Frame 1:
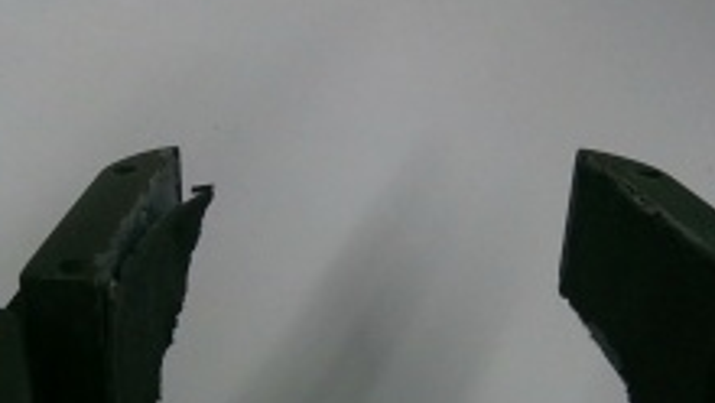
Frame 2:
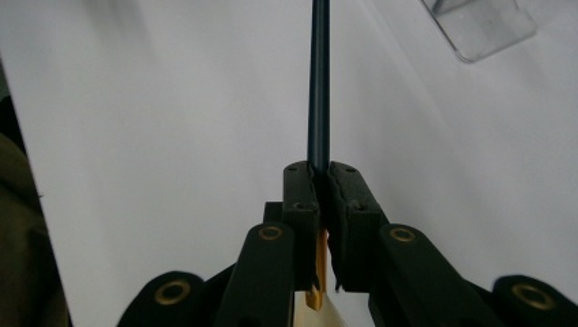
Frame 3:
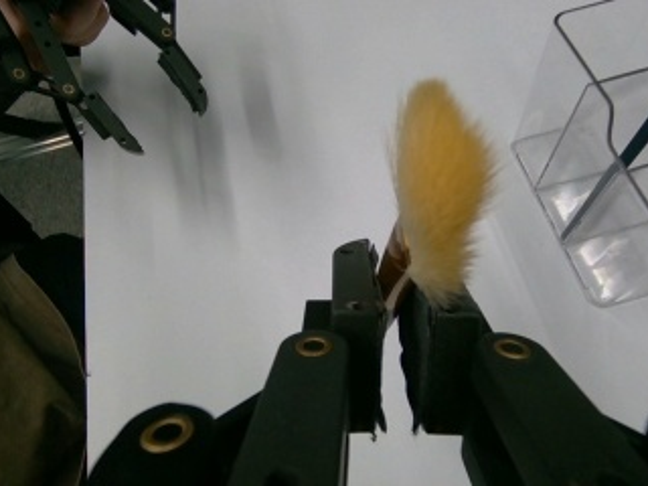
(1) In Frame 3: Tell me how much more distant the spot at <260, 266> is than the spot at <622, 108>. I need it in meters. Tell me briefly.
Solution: Something like 0.06 m.
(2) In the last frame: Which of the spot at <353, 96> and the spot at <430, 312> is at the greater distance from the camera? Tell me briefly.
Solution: Farther: the spot at <353, 96>
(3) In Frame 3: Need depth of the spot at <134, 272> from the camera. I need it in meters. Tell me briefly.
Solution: Estimated at 0.31 m.
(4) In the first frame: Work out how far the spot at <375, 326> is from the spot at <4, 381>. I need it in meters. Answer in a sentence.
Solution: My estimate is 0.11 m.
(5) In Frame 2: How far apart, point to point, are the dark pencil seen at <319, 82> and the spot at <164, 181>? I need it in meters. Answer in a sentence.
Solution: It comes to 0.15 m.
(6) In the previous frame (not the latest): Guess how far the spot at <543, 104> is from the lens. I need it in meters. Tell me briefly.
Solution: 0.19 m or so.
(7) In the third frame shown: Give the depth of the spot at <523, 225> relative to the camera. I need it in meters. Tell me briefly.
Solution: Depth: 0.28 m.
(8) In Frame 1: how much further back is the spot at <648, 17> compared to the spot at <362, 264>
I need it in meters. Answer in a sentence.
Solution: It's 0.05 m deeper.
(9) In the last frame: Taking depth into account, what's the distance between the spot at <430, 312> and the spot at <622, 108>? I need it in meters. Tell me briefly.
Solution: Looks like 0.23 m.
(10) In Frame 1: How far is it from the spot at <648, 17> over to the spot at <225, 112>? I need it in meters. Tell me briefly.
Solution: 0.14 m
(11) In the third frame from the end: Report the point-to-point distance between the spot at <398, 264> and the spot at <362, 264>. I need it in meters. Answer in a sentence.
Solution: That's roughly 0.01 m.
